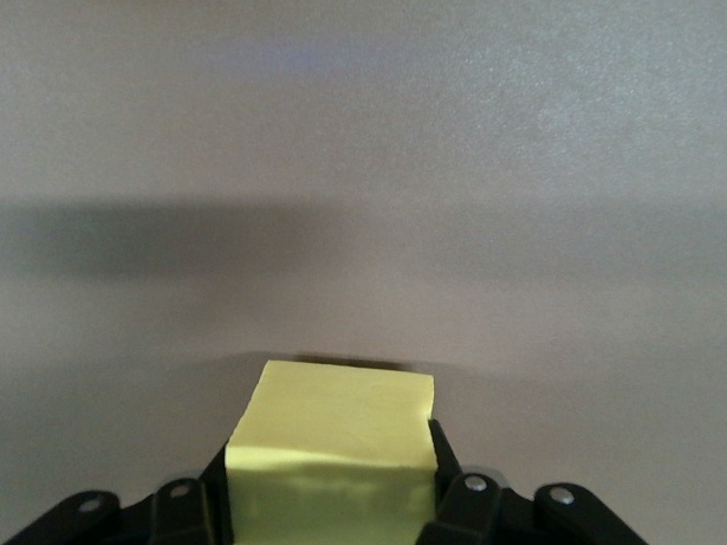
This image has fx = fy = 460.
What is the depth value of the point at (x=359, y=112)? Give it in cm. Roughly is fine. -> about 17cm
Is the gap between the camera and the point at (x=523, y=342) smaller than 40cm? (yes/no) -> yes
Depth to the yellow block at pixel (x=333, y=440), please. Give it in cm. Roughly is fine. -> about 13cm
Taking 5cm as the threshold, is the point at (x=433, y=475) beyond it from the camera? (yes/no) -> yes
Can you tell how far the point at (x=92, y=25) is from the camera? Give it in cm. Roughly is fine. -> about 16cm
